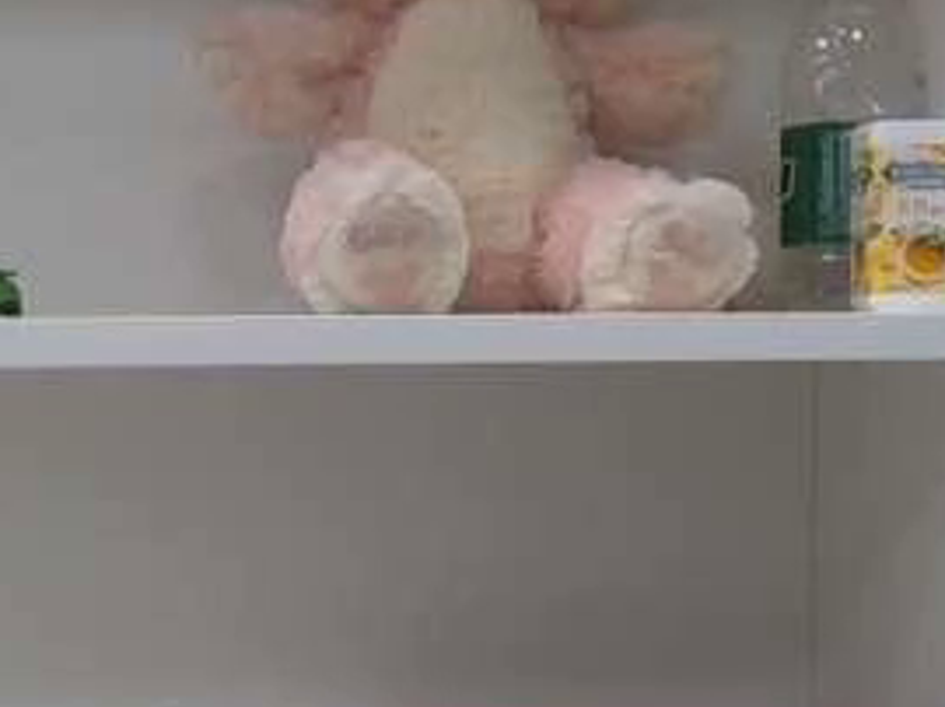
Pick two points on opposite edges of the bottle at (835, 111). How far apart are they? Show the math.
True span: about 6.0 cm
Endpoints: (782, 110), (918, 114)
Span in pixels = sqrt((918 - 782)^2 + (114 - 110)^2) = 136 px
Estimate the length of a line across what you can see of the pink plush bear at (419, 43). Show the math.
True span: about 23.8 cm
Endpoints: (208, 43), (719, 43)
Span in pixels = 719 - 208 = 511 px
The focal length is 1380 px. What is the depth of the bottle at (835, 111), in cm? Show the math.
Depth = focal length * true span / span in pixels = 1380 * 6.0 / 136 = 60.9 cm
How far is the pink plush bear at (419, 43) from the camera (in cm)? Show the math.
Depth = focal length * true span / span in pixels = 1380 * 23.8 / 511 = 64.3 cm
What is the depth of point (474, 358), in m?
0.513
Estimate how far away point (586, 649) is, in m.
0.775
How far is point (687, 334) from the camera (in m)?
0.516
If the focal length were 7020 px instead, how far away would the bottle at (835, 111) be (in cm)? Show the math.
Depth = focal length * true span / span in pixels = 7020 * 6.0 / 136 = 309.7 cm
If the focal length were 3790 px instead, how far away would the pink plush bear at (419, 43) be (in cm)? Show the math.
Depth = focal length * true span / span in pixels = 3790 * 23.8 / 511 = 176.5 cm
